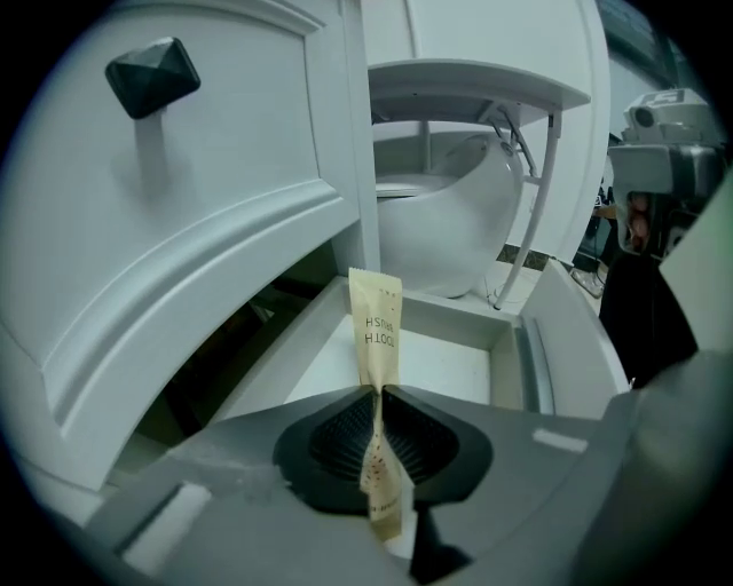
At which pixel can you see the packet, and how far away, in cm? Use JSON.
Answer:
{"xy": [375, 325], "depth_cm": 12.5}

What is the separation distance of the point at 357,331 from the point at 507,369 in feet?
0.504

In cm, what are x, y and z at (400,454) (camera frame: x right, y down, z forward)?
(1.9, 10.0, 8.5)

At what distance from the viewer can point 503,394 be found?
0.131 m

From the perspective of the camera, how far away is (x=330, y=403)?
0.079 metres

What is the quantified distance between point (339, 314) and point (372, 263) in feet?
0.276

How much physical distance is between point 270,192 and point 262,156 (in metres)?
0.021

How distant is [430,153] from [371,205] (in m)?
0.865

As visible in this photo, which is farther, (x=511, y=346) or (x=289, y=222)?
(x=511, y=346)

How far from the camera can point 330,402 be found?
3.19 inches

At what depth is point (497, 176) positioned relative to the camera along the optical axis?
0.363 metres

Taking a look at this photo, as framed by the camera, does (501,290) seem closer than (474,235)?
No

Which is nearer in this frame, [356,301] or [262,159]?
[262,159]

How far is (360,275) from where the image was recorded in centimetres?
13.9

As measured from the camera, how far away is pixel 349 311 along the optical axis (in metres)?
0.250

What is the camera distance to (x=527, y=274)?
0.719 meters

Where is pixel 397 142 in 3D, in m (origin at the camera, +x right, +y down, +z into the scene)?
(0.146, -0.797, 0.718)

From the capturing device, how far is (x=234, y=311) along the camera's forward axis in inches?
2.95
